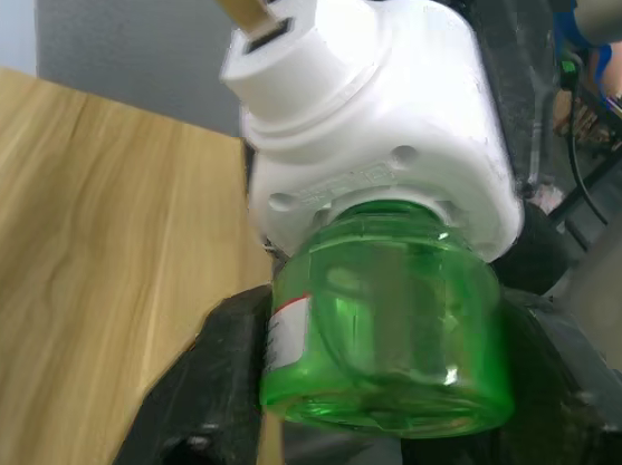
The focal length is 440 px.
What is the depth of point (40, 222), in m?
0.35
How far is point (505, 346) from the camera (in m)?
0.07
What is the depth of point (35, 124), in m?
0.43
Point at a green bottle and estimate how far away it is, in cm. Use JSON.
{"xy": [386, 342], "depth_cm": 6.5}
